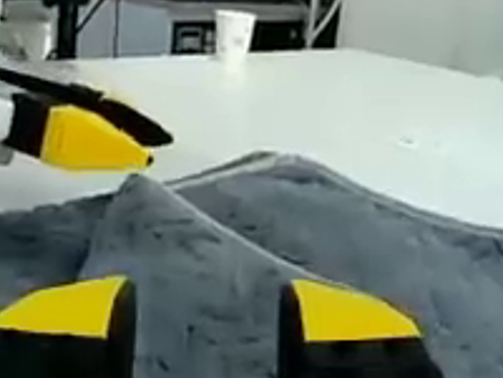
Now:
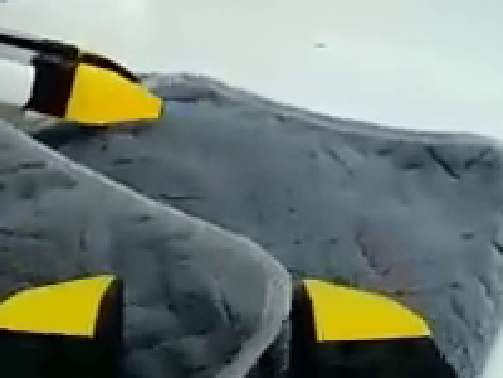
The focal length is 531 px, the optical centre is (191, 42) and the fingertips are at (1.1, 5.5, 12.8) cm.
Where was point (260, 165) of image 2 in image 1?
[359, 242]
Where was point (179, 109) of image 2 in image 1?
[293, 188]
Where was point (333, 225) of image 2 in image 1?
[415, 294]
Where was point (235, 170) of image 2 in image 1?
[338, 243]
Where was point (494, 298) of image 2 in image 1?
out of view
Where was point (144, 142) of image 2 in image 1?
[264, 213]
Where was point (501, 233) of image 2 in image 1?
out of view
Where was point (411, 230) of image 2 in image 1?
[473, 303]
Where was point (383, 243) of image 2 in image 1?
[450, 310]
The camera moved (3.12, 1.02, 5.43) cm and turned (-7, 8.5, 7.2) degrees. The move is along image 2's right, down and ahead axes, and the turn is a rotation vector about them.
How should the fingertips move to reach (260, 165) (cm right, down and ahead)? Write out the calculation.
Same point in image 1: (359, 242)
Lens distortion: too large to triangulate
Estimated depth ≈ 23.2 cm
Right of the camera ≈ 3.1 cm
Down from the camera ≈ 5.5 cm
From the fingertips = (right, down, depth) − fingertips = (3.1, 5.5, 23.2) − (1.1, 5.5, 12.8) = (2.0, 0.0, 10.4) cm
Would the fingertips close on that exact spot? no
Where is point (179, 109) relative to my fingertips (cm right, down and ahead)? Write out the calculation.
Same point in image 1: (293, 188)
Lens distortion: too large to triangulate
Estimated depth ≈ 29.4 cm
Right of the camera = (x − centre x) × depth / focal length = (179 − 191) × 29.4 / 531 = -0.7 cm
Down from the camera = (y − centre y) × depth / focal length = (109 − 42) × 29.4 / 531 = 3.7 cm
From the fingertips = (right, down, depth) − fingertips = (-0.7, 3.7, 29.4) − (1.1, 5.5, 12.8) = (-1.8, -1.8, 16.6) cm
Would the fingertips close on that exact spot? no
